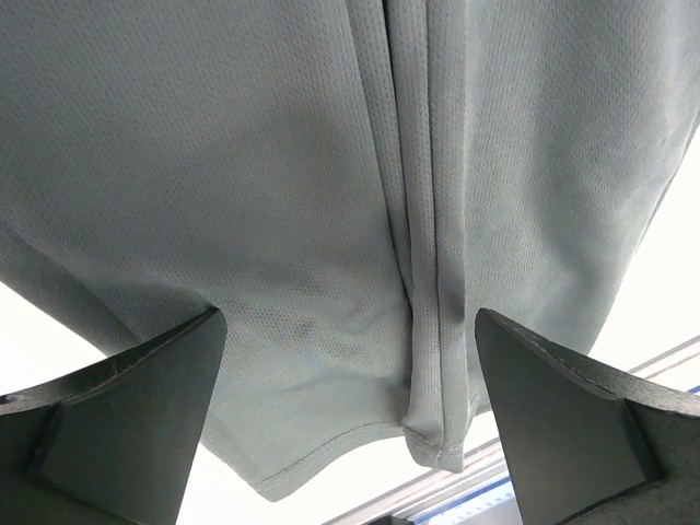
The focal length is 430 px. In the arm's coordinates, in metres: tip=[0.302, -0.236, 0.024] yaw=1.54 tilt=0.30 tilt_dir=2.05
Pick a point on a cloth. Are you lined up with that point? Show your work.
Cloth: pixel (353, 174)
Where the gripper would land: (346, 318)
Offset right in the image ~ 0.004 m
Offset up in the image ~ 0.053 m
Image right, in the arm's axes = (cos(yaw), sin(yaw)) = (cos(1.54), sin(1.54)) = (0.031, 1.000)
Image up, in the arm's axes = (-sin(yaw), cos(yaw)) = (-1.000, 0.031)
Move = offset right * image right + offset up * image up = 0.004 * (0.031, 1.000) + 0.053 * (-1.000, 0.031) = (-0.053, 0.006) m
New position = tip + move = (0.302, -0.236) + (-0.053, 0.006) = (0.249, -0.230) m
Length of the move = sqrt((-0.053)**2 + 0.006**2) = 0.053 m
Lined up (within 0.02 m)? 0.053 >= 0.02, so no
